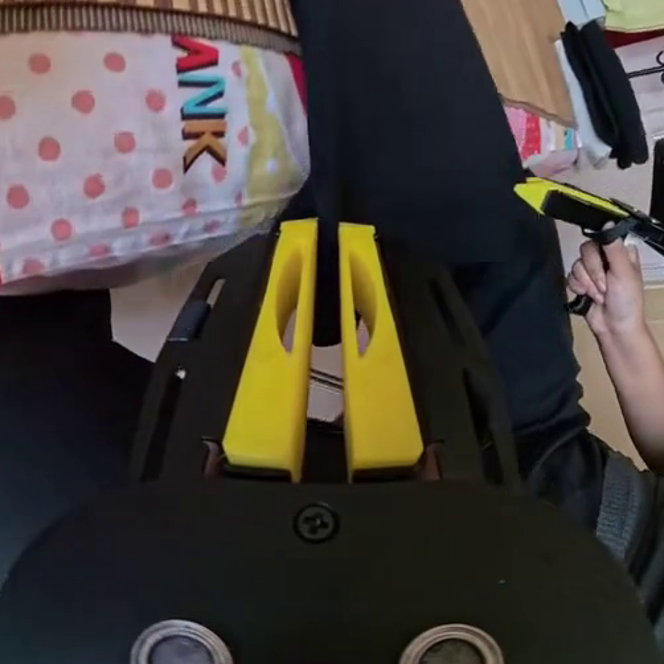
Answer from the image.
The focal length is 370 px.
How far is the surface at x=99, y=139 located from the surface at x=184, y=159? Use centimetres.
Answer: 4.4
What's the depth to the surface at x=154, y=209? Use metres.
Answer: 0.167
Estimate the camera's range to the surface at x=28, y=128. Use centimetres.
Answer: 10.5
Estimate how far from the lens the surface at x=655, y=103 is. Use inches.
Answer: 59.3
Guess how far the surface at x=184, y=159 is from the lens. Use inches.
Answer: 6.4
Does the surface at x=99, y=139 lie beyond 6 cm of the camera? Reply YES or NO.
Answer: YES
